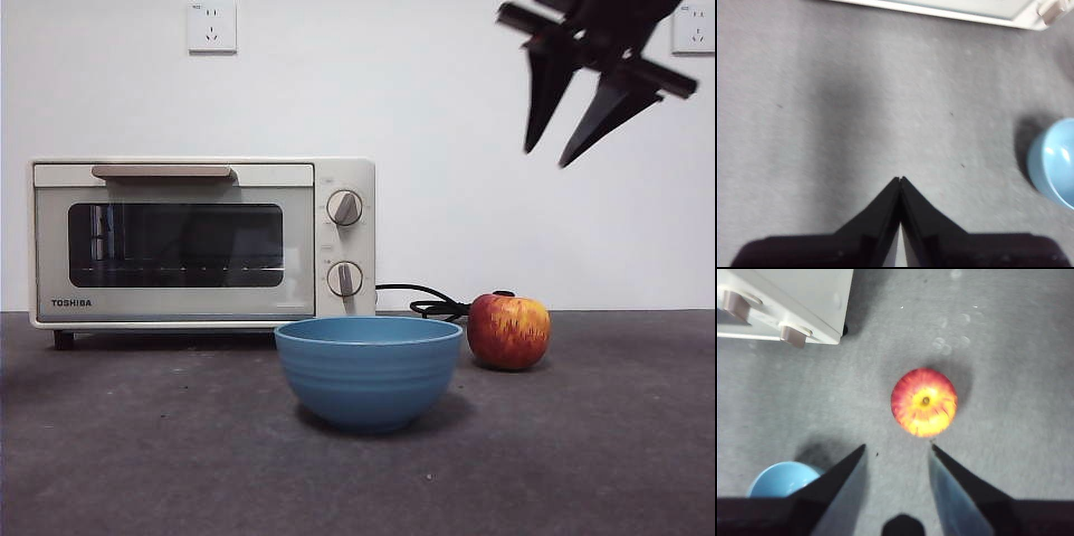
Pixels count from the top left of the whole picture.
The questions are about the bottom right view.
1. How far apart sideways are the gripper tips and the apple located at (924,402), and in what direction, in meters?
Right 0.026 meters.
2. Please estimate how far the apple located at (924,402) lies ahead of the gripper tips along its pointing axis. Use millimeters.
About 127 millimeters.
